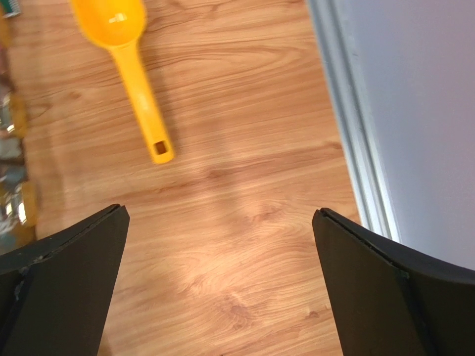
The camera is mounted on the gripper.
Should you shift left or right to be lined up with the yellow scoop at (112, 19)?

Left, as far as I can tell.

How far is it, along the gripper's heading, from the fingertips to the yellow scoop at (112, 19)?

Something like 9 inches.

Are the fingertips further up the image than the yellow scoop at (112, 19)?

No.

